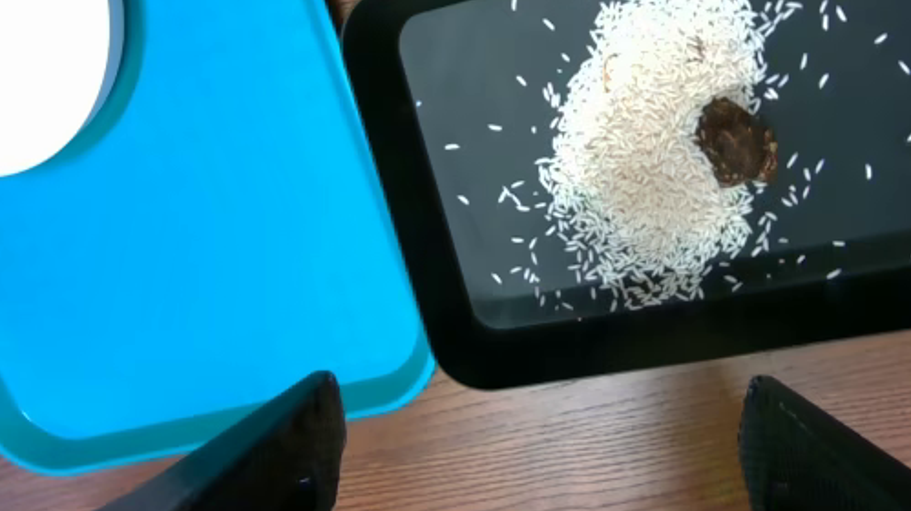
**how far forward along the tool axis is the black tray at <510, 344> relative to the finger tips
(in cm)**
About 17.6 centimetres.

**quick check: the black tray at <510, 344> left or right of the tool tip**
Left.

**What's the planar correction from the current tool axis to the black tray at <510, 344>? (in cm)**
1.6 centimetres left; 13.1 centimetres down.

